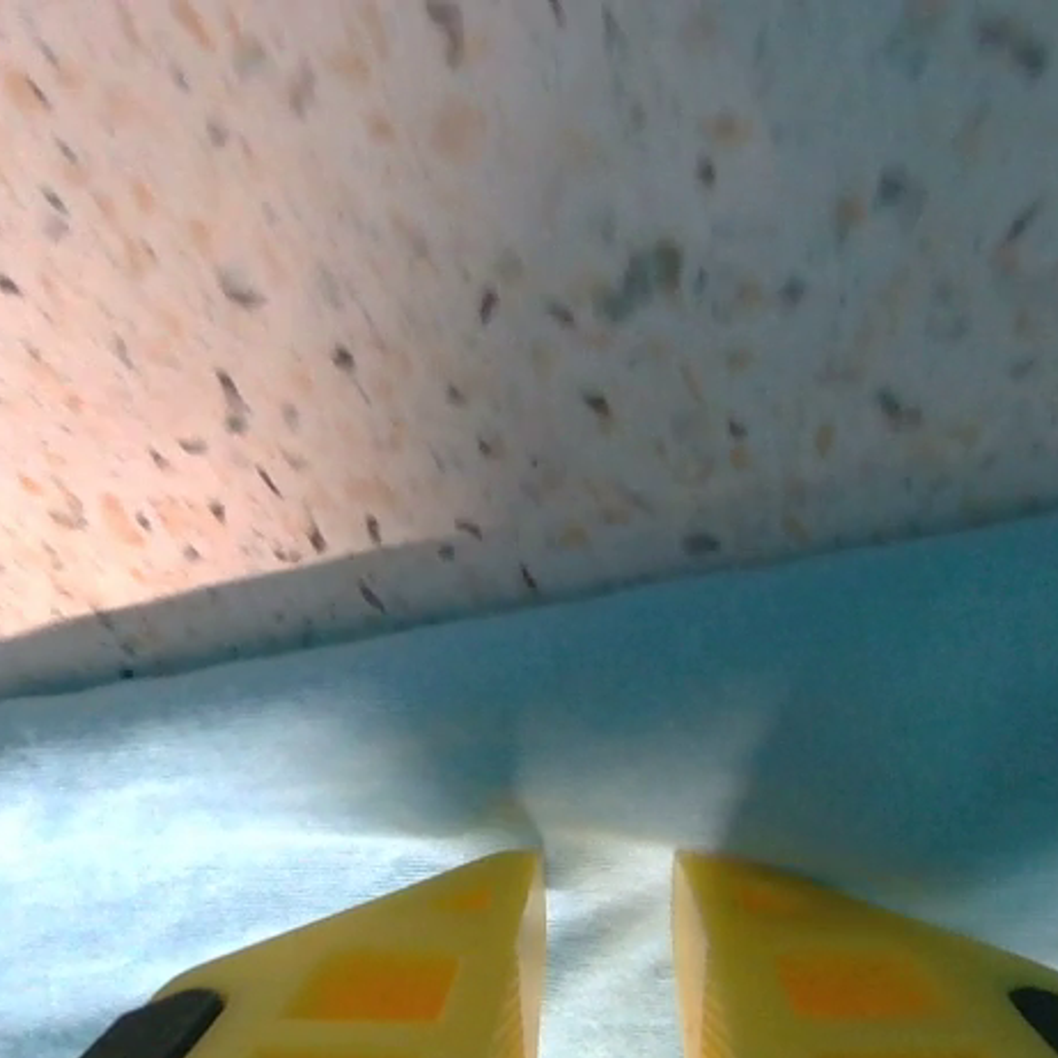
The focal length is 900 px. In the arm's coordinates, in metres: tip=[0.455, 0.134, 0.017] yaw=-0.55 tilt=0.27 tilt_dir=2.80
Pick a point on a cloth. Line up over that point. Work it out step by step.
Cloth: at (1038, 735)
Spot straight below the gripper: (610, 890)
Gap right in the picture ≈ 0.035 m
Gap up in the picture ≈ 0.029 m
Picture right, in the arm's axes = (cos(yaw), sin(yaw)) = (cos(-0.55), sin(-0.55)) = (0.853, -0.523)
Picture up, in the arm's axes = (-sin(yaw), cos(yaw)) = (0.523, 0.853)
Move = gap right × picture right + gap up × picture up = 0.035 × (0.853, -0.523) + 0.029 × (0.523, 0.853) = (0.045, 0.006) m
Target = tip + move = (0.455, 0.134) + (0.045, 0.006) = (0.500, 0.140) m
Distance to move = √(0.045² + 0.006²) = 0.045 m
Lined up before moving (within 0.02 m)? 0.045 ≥ 0.02, so no
